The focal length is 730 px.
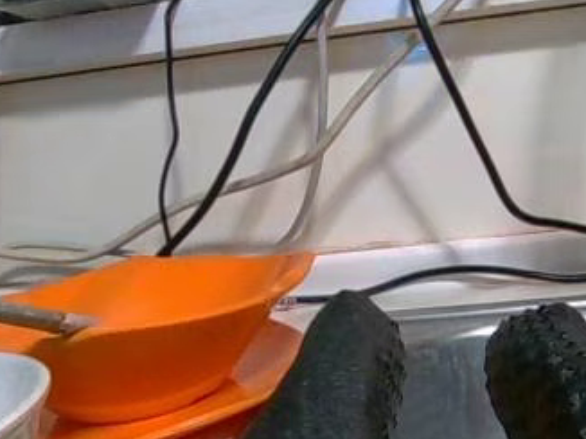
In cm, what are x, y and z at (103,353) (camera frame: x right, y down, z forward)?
(-7.8, 5.6, 31.1)

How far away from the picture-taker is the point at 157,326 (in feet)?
1.03

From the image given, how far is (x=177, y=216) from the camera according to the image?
59.2 centimetres

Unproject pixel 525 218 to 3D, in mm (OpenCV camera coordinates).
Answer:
(155, -1, 466)

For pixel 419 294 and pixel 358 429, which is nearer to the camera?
pixel 358 429

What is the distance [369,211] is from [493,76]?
14.2 centimetres

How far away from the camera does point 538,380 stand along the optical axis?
0.08 m

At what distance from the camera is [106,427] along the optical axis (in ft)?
1.12

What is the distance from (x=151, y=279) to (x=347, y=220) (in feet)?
0.57

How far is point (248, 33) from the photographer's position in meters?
0.55

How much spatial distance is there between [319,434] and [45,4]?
1.790 ft

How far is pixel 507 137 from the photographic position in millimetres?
541

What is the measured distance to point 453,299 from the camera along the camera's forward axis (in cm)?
52.4

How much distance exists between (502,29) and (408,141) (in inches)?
4.27

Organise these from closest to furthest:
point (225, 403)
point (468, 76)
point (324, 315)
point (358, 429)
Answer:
point (358, 429) → point (324, 315) → point (225, 403) → point (468, 76)

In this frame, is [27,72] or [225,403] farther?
[27,72]

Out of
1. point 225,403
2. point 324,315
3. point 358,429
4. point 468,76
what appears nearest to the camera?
point 358,429

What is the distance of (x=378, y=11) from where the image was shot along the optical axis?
0.53 metres

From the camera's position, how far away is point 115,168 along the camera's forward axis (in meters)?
0.61

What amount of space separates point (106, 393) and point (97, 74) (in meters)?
0.34

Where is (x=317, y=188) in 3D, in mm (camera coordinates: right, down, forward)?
(19, -23, 551)

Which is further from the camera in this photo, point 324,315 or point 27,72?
point 27,72

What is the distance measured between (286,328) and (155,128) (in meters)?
0.24
